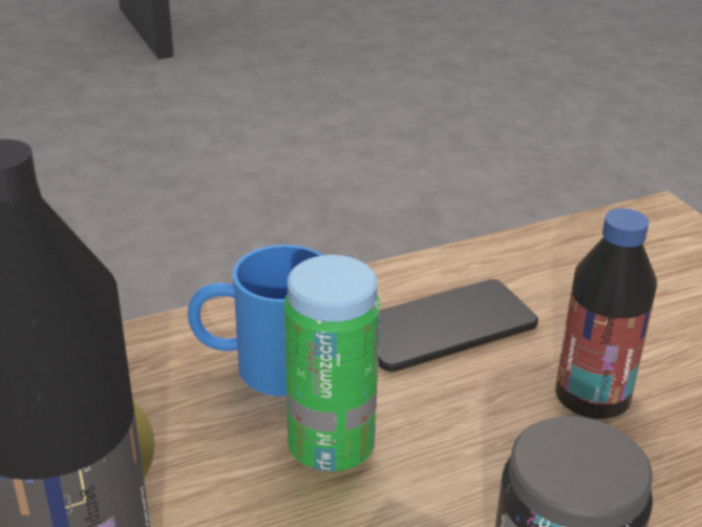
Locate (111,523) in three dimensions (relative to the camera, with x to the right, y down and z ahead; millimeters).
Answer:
(-126, 137, 540)

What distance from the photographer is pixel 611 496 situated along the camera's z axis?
539 millimetres

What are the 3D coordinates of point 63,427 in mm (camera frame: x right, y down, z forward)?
(-138, 79, 490)

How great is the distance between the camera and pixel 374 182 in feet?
7.801

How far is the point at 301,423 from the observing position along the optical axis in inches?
27.58

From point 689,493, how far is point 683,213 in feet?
1.287

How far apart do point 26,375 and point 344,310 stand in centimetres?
22.9

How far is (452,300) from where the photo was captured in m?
0.884

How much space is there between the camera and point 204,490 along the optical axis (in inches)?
27.82

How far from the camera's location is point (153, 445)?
27.23 inches

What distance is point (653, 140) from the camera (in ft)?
8.461

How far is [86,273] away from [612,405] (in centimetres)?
44.2

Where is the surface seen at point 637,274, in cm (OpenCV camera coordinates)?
(19.9, 0.8, 71.3)

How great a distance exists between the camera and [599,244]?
0.724 meters

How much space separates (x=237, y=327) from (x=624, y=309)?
28.5 cm

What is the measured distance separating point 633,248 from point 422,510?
23.1 centimetres

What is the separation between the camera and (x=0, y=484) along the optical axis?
19.96 inches

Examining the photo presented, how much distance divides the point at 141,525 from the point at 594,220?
1.971 ft
